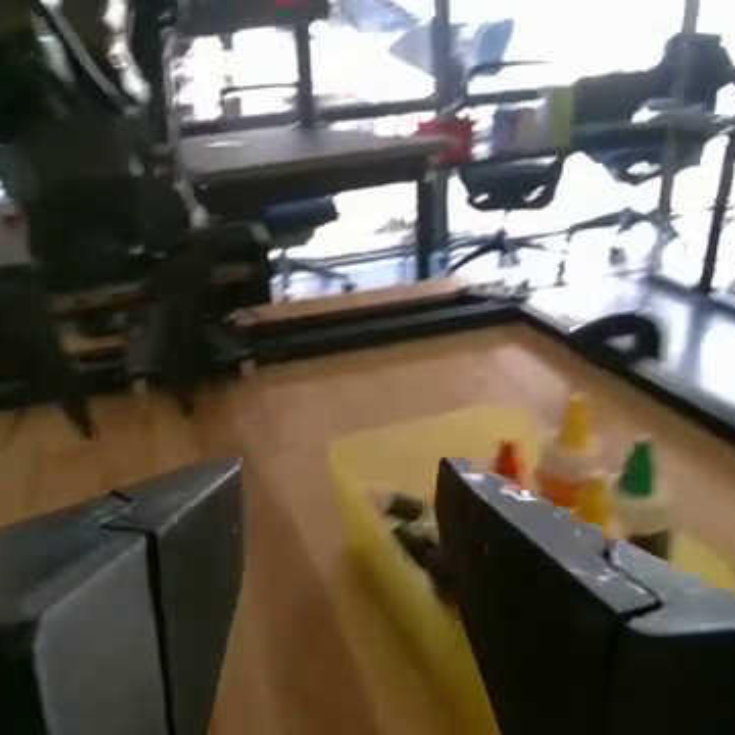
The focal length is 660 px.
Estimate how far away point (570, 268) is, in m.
3.479
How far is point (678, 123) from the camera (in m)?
2.469
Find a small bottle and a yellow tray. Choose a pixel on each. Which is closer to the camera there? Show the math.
Small bottle: pixel (568, 462), depth ~ 31.6 cm
Yellow tray: pixel (386, 458), depth ~ 42.3 cm
Depths: 31.6 < 42.3
Closer: small bottle
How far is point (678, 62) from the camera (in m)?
2.923
